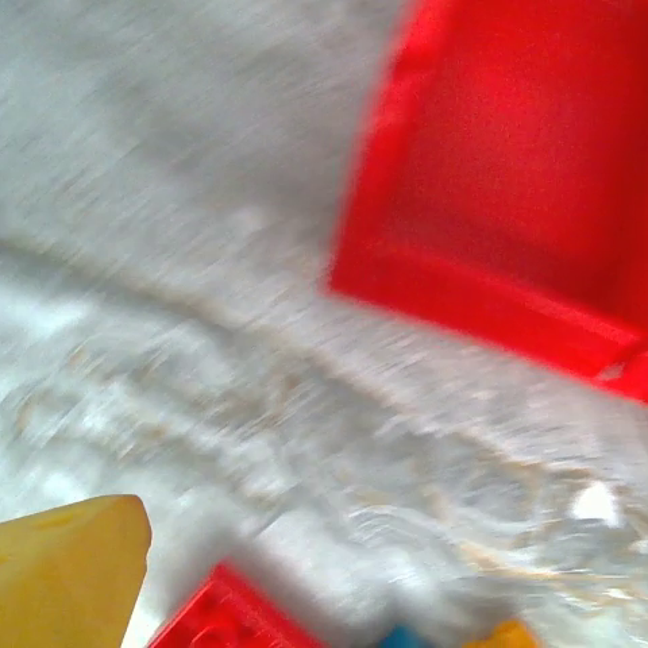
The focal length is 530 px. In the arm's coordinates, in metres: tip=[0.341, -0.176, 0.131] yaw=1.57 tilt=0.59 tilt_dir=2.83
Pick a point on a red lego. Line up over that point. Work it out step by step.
Red lego: pixel (223, 614)
Going straight down, the gripper lands at: (353, 450)
Error right in the image ≈ -0.044 m
Error up in the image ≈ -0.050 m
Image right, in the arm's axes = (cos(yaw), sin(yaw)) = (cos(1.57), sin(1.57)) = (0.001, 1.000)
Image up, in the arm's axes = (-sin(yaw), cos(yaw)) = (-1.000, 0.001)
Move = error right × image right + error up × image up = -0.044 × (0.001, 1.000) + (-0.050) × (-1.000, 0.001) = (0.050, -0.044) m
New position = tip + move = (0.341, -0.176) + (0.050, -0.044) = (0.391, -0.220) m
Length of the move = √(0.050² + (-0.044)²) = 0.067 m
Lined up before the move (within 0.02 m)? 0.067 ≥ 0.02, so no
